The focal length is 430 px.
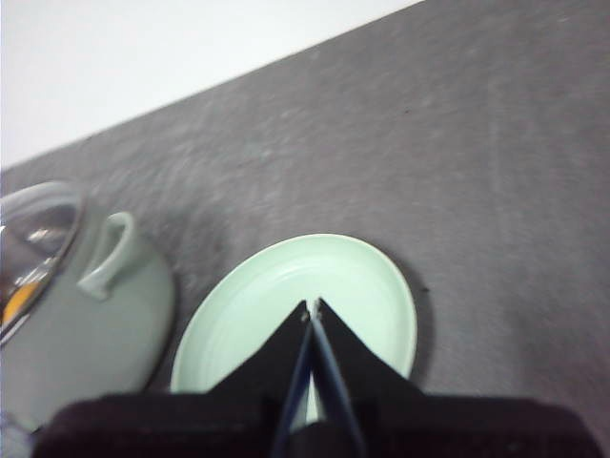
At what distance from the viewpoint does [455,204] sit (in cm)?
37.8

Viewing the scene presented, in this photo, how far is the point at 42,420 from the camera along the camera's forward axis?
0.305 m

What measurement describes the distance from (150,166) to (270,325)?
0.440 metres

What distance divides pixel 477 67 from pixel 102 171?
0.634 metres

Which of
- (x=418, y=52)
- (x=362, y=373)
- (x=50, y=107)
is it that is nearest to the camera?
(x=362, y=373)

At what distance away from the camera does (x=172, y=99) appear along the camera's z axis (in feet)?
2.830

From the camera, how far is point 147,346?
36.7 cm

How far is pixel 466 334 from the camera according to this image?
0.299 meters

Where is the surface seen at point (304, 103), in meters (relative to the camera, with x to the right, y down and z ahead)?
(-0.012, -0.180, 0.622)

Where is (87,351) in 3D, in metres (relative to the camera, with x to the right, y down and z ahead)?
(-0.168, 0.093, 0.323)

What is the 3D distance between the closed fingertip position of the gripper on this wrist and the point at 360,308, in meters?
0.216

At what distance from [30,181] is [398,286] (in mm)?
889

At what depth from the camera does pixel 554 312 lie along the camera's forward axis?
0.930 feet

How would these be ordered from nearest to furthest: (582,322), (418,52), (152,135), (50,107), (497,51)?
(582,322), (497,51), (418,52), (152,135), (50,107)

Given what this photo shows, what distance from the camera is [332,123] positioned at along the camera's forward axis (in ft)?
1.816

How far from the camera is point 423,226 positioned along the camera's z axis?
14.84 inches

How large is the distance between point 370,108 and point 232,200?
0.208 metres

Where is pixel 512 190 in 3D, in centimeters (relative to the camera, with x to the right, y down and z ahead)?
(16.7, -3.1, 36.2)

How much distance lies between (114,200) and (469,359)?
57.9cm

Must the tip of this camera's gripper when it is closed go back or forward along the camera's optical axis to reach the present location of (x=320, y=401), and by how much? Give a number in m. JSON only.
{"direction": "back", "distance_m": 0.025}

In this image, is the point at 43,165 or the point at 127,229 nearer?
the point at 127,229

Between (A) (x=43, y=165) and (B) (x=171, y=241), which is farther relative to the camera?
(A) (x=43, y=165)

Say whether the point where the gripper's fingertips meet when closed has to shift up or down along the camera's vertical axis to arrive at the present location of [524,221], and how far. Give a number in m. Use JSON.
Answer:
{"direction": "up", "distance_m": 0.030}

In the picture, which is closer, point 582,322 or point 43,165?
point 582,322

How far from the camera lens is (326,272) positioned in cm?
38.0

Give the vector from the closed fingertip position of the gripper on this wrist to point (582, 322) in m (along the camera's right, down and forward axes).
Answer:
(0.171, 0.034, 0.139)

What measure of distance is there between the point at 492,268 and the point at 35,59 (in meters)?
0.898
